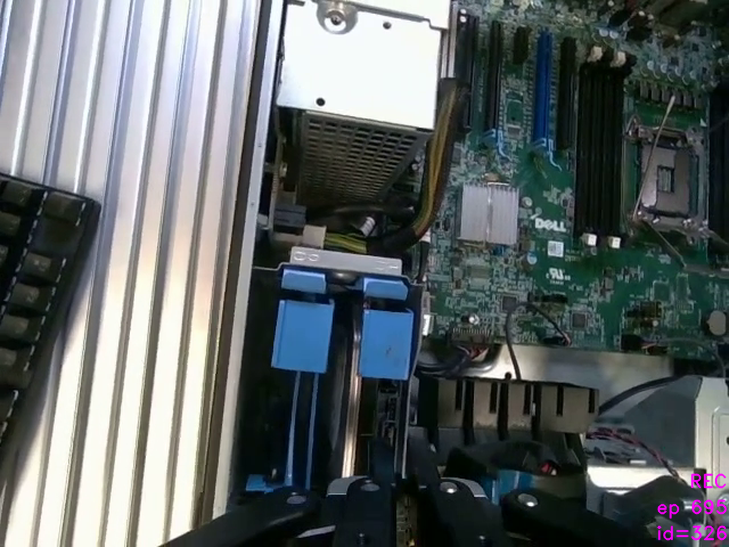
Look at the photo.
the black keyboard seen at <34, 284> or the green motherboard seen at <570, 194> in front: the black keyboard
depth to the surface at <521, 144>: 342 millimetres
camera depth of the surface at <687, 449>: 261 millimetres
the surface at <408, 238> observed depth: 247 millimetres
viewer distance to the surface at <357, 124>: 175 millimetres
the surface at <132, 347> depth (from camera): 309 millimetres
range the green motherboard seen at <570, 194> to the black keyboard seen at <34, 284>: 375 millimetres
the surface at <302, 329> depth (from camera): 169 millimetres
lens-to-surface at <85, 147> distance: 311 millimetres
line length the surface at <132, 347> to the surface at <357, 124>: 233 millimetres
